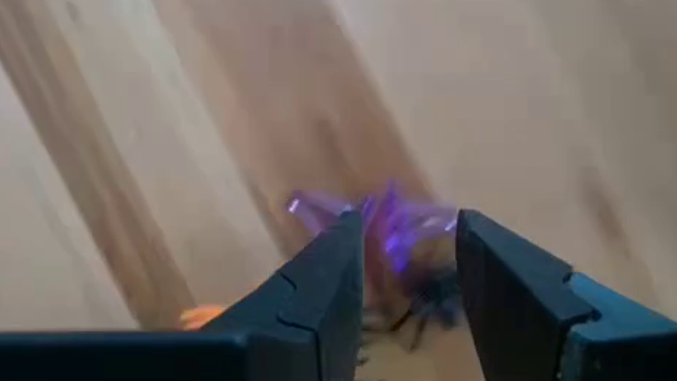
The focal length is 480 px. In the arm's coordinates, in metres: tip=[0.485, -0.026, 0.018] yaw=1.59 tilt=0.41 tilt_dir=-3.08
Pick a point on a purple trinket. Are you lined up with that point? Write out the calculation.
Purple trinket: at (385, 221)
Where the gripper would land: (410, 221)
Gap right in the image ≈ -0.007 m
Gap up in the image ≈ 0.000 m
Image right, in the arm's axes = (cos(yaw), sin(yaw)) = (cos(1.59), sin(1.59)) = (-0.019, 1.000)
Image up, in the arm's axes = (-sin(yaw), cos(yaw)) = (-1.000, -0.019)
Move = gap right × image right + gap up × image up = -0.007 × (-0.019, 1.000) + 0.000 × (-1.000, -0.019) = (0.000, -0.007) m
Goal = tip + move = (0.485, -0.026) + (0.000, -0.007) = (0.485, -0.033) m
Distance to move = √(0.000² + (-0.007)²) = 0.007 m
Lined up (within 0.02 m)? 0.007 < 0.02, so yes
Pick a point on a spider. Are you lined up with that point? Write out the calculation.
Spider: at (425, 303)
Where the gripper would land: (410, 221)
Gap right in the image ≈ 0.004 m
Gap up in the image ≈ -0.022 m
Image right, in the arm's axes = (cos(yaw), sin(yaw)) = (cos(1.59), sin(1.59)) = (-0.019, 1.000)
Image up, in the arm's axes = (-sin(yaw), cos(yaw)) = (-1.000, -0.019)
Move = gap right × image right + gap up × image up = 0.004 × (-0.019, 1.000) + (-0.022) × (-1.000, -0.019) = (0.022, 0.004) m
Goal = tip + move = (0.485, -0.026) + (0.022, 0.004) = (0.507, -0.022) m
Distance to move = √(0.022² + 0.004²) = 0.022 m
Lined up (within 0.02 m)? 0.022 ≥ 0.02, so no
